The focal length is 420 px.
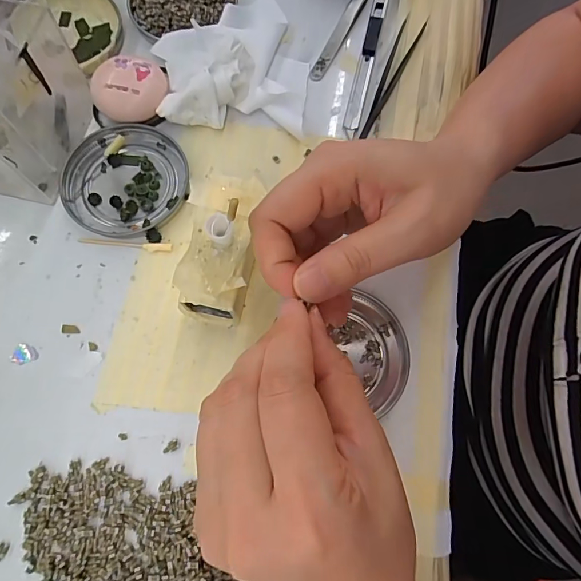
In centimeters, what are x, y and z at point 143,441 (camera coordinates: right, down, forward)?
(-8.1, 8.3, 23.1)

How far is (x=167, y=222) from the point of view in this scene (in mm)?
268

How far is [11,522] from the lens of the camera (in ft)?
0.715

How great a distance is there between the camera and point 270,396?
13.1 cm

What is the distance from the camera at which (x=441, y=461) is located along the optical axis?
0.764ft

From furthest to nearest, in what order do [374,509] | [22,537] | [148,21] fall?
[148,21] > [22,537] > [374,509]

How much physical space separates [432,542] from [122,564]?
0.522 feet

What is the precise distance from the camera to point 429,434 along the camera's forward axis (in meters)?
0.239

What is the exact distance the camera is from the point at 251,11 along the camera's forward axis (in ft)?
1.038

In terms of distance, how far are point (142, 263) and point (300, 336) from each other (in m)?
0.152

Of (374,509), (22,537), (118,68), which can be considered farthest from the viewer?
(118,68)

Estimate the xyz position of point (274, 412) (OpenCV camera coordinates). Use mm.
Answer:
(-5, 38, 129)

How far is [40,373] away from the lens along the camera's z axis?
0.793 ft

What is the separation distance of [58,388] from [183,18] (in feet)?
0.877

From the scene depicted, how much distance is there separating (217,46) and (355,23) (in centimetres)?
11.0

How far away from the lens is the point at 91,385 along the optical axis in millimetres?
240

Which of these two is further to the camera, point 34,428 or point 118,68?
point 118,68

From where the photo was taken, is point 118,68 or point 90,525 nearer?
point 90,525

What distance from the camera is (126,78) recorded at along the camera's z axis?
0.271 metres

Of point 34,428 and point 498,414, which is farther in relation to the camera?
point 498,414

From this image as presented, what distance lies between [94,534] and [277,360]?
0.160 m

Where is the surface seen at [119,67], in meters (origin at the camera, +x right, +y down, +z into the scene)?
(-0.112, -0.146, 0.274)

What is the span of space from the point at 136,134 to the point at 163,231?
74mm
